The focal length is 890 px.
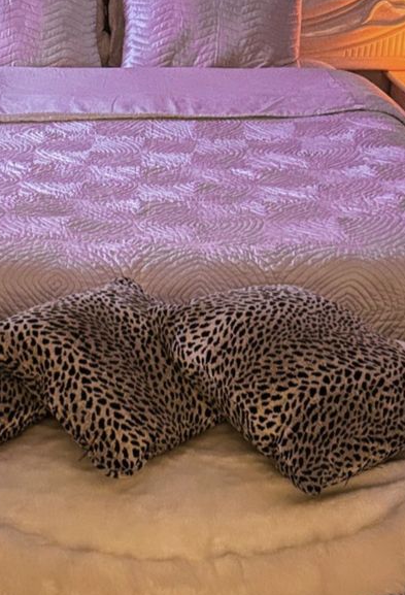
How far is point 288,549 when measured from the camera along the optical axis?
3.73 feet

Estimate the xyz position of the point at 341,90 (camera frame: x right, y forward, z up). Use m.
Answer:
(0.40, 2.57, 0.60)

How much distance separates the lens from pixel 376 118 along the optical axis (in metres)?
2.41

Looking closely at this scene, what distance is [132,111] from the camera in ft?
7.83

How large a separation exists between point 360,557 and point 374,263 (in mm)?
656

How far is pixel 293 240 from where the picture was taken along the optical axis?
1.70 meters

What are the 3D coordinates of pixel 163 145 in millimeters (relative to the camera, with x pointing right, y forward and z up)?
(-98, 2201, 376)

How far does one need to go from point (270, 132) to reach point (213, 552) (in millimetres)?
1409

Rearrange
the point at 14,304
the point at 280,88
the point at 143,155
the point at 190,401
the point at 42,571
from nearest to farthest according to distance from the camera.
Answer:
the point at 42,571 → the point at 190,401 → the point at 14,304 → the point at 143,155 → the point at 280,88

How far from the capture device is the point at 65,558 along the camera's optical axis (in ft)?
3.59

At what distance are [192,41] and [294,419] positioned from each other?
1915 millimetres

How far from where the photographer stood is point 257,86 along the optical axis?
258cm

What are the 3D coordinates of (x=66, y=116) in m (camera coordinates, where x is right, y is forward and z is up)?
(-0.36, 2.35, 0.48)

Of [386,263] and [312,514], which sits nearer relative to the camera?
[312,514]

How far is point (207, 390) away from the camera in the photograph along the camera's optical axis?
1.28 metres

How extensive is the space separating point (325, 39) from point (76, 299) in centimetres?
220

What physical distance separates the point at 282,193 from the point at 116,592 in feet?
3.48

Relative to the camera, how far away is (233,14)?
9.25 ft

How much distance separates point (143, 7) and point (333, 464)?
6.78 feet

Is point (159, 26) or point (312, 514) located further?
point (159, 26)

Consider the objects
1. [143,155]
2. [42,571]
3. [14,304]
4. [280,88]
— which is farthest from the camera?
[280,88]

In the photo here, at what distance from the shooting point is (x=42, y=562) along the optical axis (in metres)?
1.09

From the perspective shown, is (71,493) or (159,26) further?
(159,26)
